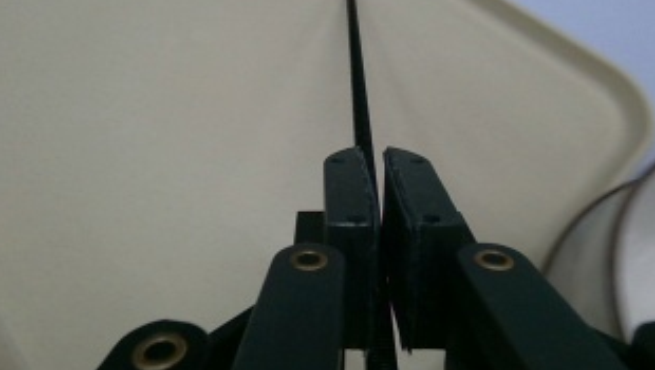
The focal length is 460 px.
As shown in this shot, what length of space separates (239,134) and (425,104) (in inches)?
3.25

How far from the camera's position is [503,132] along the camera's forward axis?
0.196 metres

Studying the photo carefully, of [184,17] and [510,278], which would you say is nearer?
[510,278]

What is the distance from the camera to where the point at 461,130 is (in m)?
0.196

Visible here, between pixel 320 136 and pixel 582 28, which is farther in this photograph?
pixel 582 28

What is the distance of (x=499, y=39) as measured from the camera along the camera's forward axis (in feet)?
0.739

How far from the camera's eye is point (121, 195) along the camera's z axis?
0.176 metres

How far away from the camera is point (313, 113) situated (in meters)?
0.199

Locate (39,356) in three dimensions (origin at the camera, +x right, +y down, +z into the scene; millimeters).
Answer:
(-91, 54, 147)

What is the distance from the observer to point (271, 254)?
16.6cm

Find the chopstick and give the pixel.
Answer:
(356, 62)

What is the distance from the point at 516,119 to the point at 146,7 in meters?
0.189

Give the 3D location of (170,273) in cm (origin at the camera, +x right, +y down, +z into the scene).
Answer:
(-5.5, 3.1, 16.2)

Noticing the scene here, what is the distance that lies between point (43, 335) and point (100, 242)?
0.034 m

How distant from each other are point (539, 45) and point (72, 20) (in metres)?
0.232

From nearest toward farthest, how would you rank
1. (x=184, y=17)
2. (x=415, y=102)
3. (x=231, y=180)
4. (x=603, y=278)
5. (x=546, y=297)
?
1. (x=546, y=297)
2. (x=603, y=278)
3. (x=231, y=180)
4. (x=415, y=102)
5. (x=184, y=17)

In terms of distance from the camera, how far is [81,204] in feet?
0.571

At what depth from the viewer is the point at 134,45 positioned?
21.7cm
